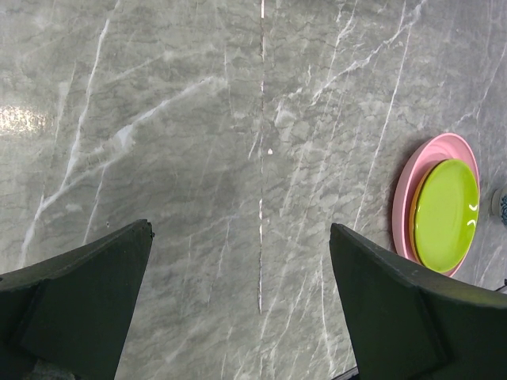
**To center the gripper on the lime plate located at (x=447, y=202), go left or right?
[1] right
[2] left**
1

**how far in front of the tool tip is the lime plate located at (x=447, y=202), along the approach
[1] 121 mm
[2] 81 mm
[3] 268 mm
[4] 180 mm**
4

